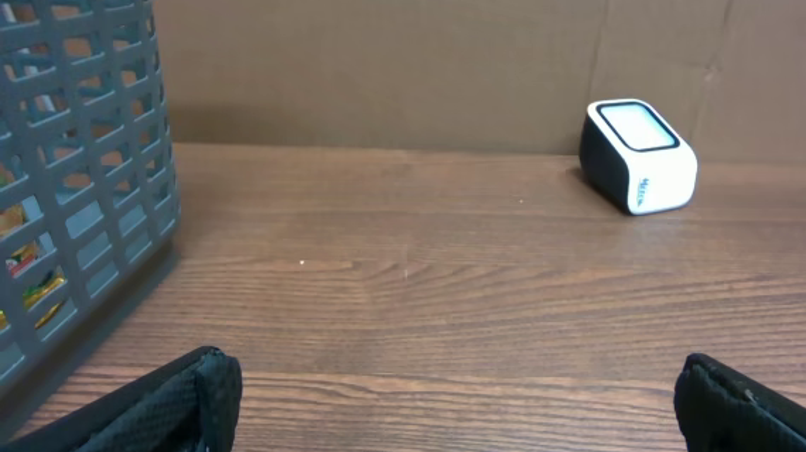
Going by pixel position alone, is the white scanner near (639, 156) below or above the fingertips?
above

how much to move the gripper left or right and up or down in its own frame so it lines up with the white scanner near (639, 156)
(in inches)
7.5 to the right, then 3.3 down

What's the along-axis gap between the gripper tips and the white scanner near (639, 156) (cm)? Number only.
37.5

